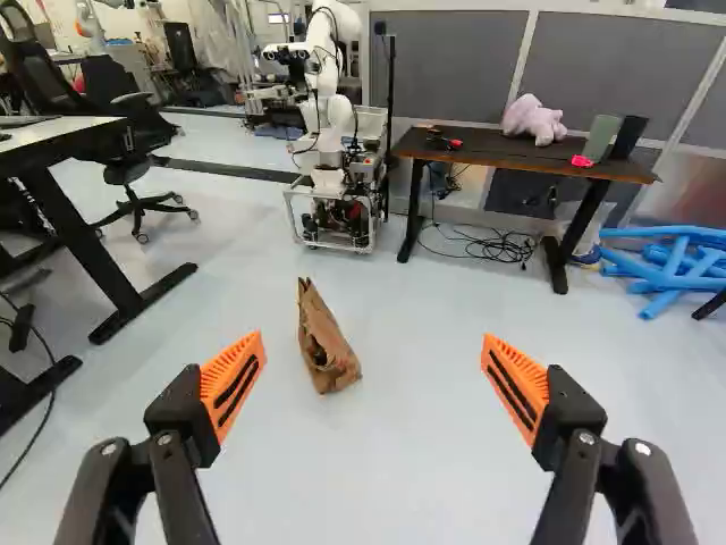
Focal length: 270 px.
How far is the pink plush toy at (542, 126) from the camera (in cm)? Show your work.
Actual size ≈ 30.7 cm
Endpoints: (507, 109), (563, 137)
Apparent size = √((563 - 507)² + (137 - 109)²) = 63 px
Distance = focal length · actual size / apparent size = 270 · 30.7 / 63 = 131.6 cm
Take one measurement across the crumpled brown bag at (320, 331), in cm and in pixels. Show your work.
Actual size ≈ 43.6 cm
Endpoints: (299, 277), (342, 388)
Apparent size = √((342 - 299)² + (388 - 277)²) = 119 px
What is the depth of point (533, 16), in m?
1.28
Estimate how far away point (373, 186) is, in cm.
155.3
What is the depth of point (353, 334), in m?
1.24
